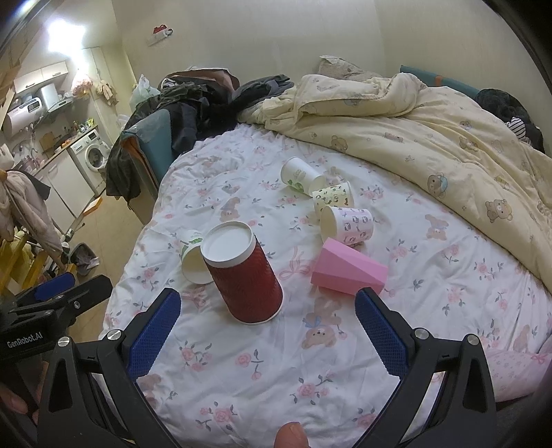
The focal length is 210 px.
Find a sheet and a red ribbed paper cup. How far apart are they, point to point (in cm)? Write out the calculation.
Sheet: pixel (223, 382), depth ≈ 20.9 cm
Red ribbed paper cup: pixel (244, 277), depth ≈ 21.6 cm
Difference in the image plane ≈ 14.2 cm
Depth difference = 21.6 - 20.9 = 0.7 cm
Distance = √(difference in the image plane² + depth difference²) = √(14.2² + 0.7²) = 14.2 cm
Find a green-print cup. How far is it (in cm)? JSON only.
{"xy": [297, 174], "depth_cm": 43.2}
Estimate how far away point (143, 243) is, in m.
0.392
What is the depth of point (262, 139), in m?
0.692
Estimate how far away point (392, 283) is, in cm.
26.3
